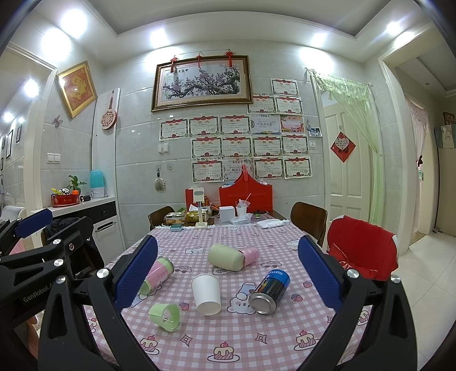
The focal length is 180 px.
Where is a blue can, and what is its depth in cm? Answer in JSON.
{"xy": [269, 291], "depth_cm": 31.3}
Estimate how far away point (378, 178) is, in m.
1.535
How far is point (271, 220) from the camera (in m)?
0.986
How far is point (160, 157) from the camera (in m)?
1.533
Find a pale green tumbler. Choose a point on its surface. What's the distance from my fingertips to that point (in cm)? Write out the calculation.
Where the fingertips would meet: at (228, 235), depth ≈ 12.9 cm
Pale green tumbler: at (227, 257), depth ≈ 51.0 cm
Ahead = object depth - fingertip depth = 51.0 - 12.9 = 38.1 cm
Right of the fingertips ≈ -0.1 cm
Down from the fingertips ≈ 17.8 cm
Total distance = √(ahead² + right² + down²) = √(38.1² + (-0.1)² + 17.8²) = 42.1 cm
